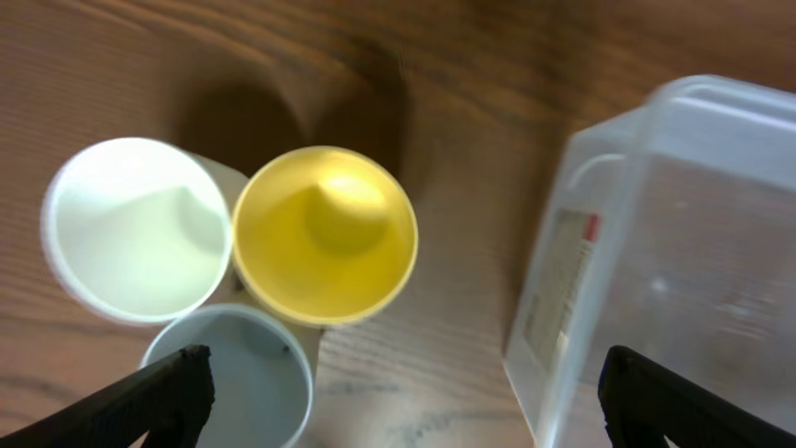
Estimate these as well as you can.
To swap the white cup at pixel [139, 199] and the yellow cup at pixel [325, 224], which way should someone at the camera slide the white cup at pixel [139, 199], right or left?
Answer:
Right.
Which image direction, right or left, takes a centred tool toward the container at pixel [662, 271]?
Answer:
Right.
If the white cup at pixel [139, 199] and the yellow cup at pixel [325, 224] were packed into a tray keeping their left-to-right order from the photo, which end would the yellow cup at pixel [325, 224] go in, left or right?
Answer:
Right.
